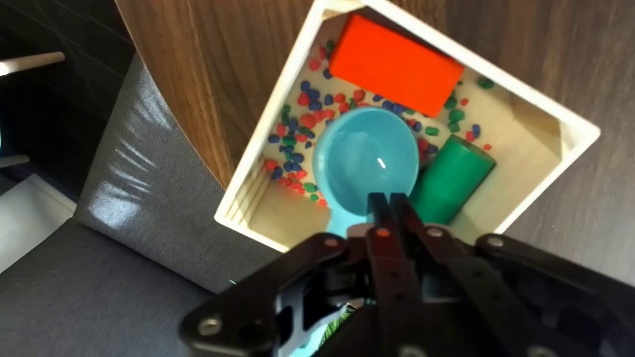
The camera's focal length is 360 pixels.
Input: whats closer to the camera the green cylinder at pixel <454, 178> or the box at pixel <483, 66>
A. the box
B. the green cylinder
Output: A. the box
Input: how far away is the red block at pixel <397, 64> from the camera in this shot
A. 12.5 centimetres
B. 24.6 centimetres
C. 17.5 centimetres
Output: C. 17.5 centimetres
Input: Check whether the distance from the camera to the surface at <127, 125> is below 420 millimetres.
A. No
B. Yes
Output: A. No
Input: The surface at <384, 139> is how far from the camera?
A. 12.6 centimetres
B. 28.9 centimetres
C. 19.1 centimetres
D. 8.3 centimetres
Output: C. 19.1 centimetres
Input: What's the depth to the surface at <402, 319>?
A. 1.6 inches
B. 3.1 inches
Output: B. 3.1 inches
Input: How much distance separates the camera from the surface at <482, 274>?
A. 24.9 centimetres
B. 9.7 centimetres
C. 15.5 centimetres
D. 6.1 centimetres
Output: B. 9.7 centimetres
